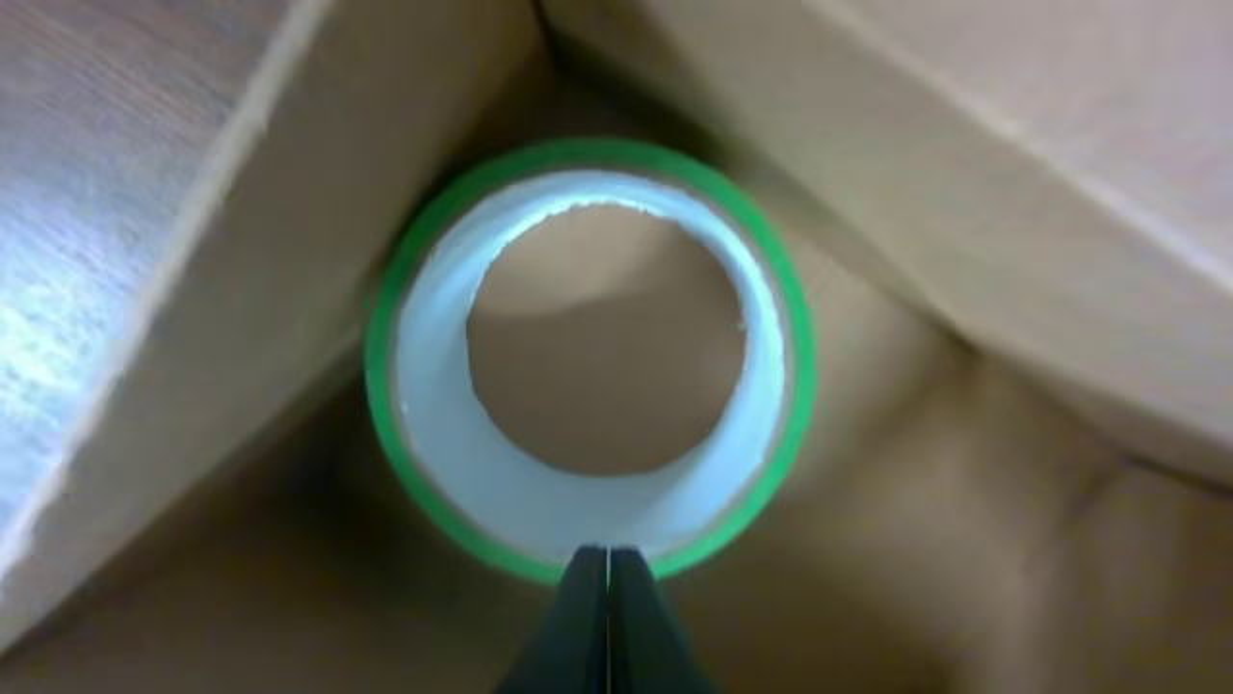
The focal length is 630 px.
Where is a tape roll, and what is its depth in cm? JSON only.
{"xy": [521, 509], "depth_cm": 14.8}
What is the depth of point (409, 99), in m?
0.098
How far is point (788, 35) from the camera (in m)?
0.077
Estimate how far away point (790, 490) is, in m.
0.176
